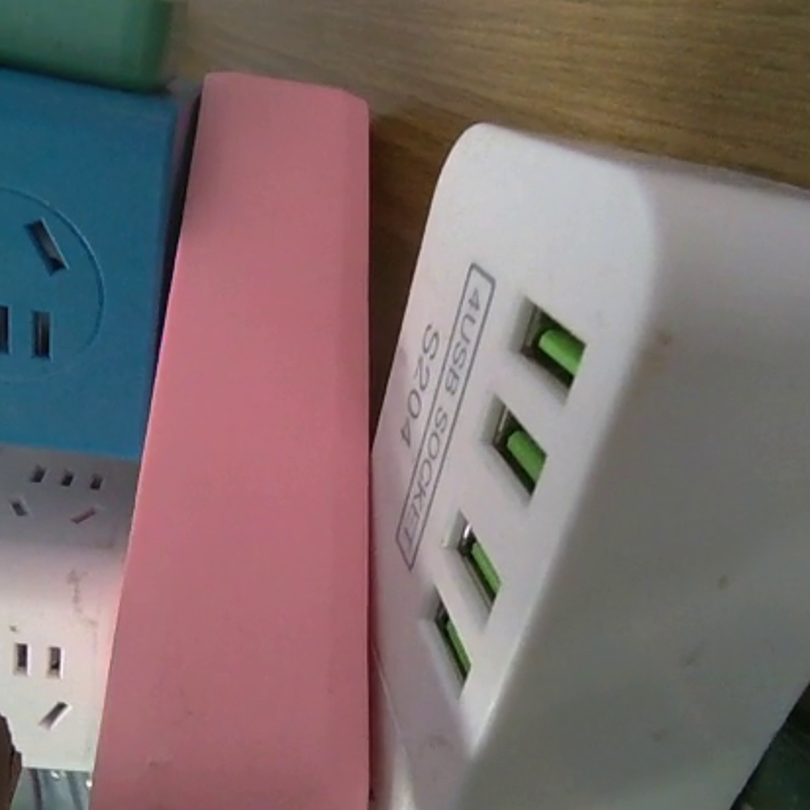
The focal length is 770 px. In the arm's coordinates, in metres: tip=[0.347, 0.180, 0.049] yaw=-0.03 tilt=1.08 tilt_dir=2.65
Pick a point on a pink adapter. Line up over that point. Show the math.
Pink adapter: at (242, 489)
Going straight down, the gripper lands at: (346, 715)
Gap right in the image ≈ -0.010 m
Gap up in the image ≈ 0.029 m
Image right, in the arm's axes = (cos(yaw), sin(yaw)) = (cos(-0.03), sin(-0.03)) = (1.000, -0.030)
Image up, in the arm's axes = (-sin(yaw), cos(yaw)) = (0.030, 1.000)
Move = gap right · image right + gap up · image up = -0.010 · (1.000, -0.030) + 0.029 · (0.030, 1.000) = (-0.009, 0.029) m
Goal = tip + move = (0.347, 0.180) + (-0.009, 0.029) = (0.338, 0.209) m
Length of the move = √((-0.009)² + 0.029²) = 0.030 m
Lined up to begin with (within 0.02 m)? 0.030 ≥ 0.02, so no
